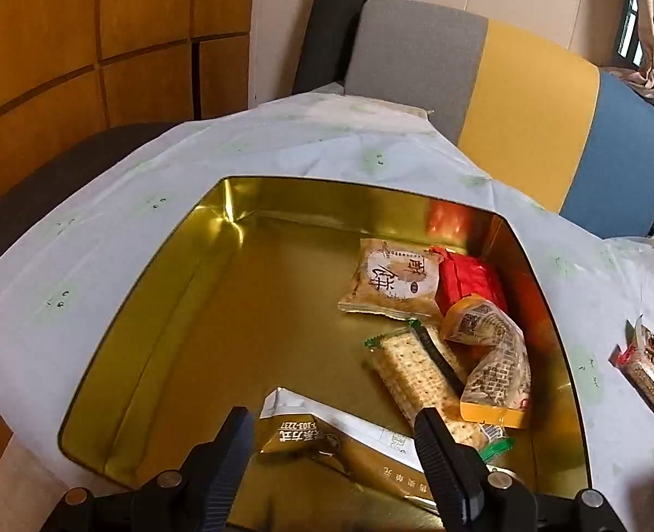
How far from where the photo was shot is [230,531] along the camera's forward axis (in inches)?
5.17

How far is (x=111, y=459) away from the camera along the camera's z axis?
0.15 metres

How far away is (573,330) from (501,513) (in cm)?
29.0

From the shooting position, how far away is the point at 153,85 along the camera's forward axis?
0.81 m

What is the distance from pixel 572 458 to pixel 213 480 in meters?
0.18

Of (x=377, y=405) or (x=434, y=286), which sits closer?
(x=377, y=405)

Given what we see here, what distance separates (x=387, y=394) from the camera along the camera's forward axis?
0.20 metres

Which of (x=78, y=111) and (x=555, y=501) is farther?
(x=78, y=111)

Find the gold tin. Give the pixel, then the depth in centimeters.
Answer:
(149,335), 20.9 centimeters

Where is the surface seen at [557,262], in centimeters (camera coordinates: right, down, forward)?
(27.8, -1.6, 34.2)

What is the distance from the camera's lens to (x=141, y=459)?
156 mm

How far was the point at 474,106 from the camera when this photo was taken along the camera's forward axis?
2.791 feet

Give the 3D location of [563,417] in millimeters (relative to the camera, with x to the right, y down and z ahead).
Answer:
(143, 84, 151)

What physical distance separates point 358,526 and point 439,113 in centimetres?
101.5

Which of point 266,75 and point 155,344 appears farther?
point 266,75

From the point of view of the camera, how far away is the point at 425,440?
94 mm

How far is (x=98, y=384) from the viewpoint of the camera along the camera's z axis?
0.15 m

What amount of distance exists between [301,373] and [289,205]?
179 millimetres
